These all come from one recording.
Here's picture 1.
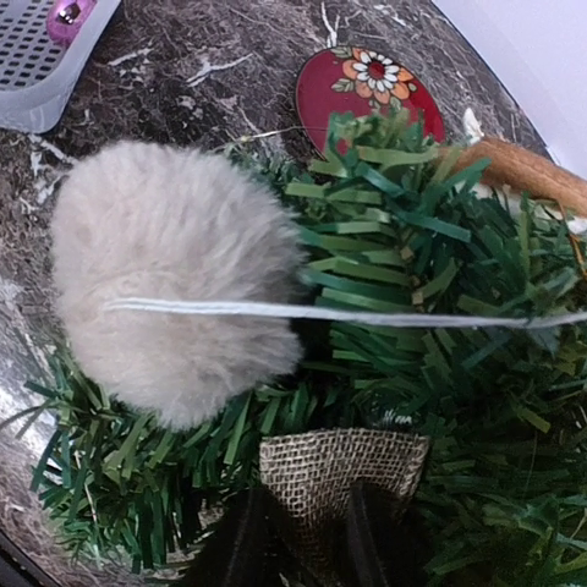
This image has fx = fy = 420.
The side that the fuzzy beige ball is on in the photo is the left.
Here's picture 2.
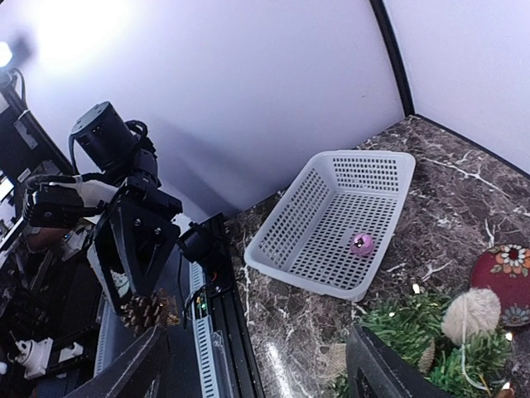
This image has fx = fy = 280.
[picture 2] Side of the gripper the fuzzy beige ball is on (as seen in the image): right
